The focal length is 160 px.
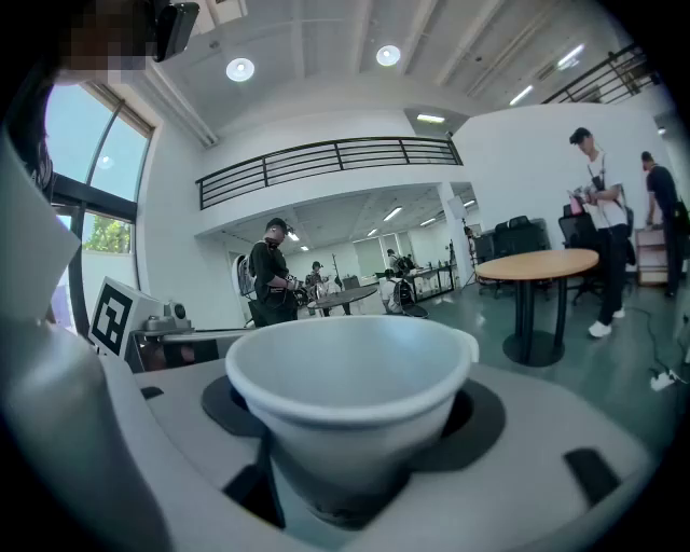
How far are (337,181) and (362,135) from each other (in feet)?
5.10

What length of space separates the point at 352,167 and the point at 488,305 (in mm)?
3601

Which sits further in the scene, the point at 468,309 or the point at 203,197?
the point at 203,197

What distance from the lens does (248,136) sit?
9.268ft

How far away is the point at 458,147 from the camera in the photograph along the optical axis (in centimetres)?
300.0

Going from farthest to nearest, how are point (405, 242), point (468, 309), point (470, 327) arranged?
point (405, 242)
point (468, 309)
point (470, 327)

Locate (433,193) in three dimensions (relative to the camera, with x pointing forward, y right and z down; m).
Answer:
(4.264, 2.654, -2.479)

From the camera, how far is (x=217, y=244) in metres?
3.52

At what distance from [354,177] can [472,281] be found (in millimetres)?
3476

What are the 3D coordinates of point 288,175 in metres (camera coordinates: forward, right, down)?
(3.000, -1.185, -2.104)

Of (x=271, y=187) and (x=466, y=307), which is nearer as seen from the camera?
(x=466, y=307)

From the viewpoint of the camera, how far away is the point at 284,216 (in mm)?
3851

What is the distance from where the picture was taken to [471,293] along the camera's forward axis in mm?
2702

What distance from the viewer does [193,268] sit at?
263.2 cm

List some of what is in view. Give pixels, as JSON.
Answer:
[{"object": "cup", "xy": [350, 387]}]

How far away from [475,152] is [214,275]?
672.6 centimetres

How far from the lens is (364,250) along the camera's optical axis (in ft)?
25.33

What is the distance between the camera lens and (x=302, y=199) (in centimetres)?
288.4
